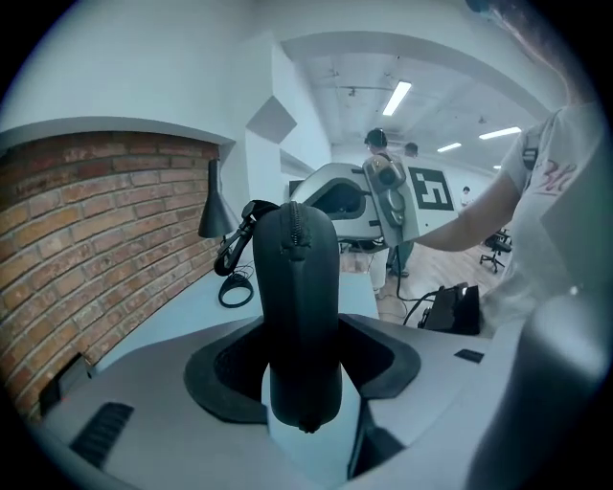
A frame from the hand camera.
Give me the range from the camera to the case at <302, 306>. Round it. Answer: ~3 in
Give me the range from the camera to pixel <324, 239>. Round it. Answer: ~3 in
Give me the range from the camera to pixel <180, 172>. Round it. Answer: ~19 in
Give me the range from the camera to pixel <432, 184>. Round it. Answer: ~5 in
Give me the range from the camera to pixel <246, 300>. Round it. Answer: ~20 in
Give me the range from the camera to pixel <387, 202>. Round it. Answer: ~5 in
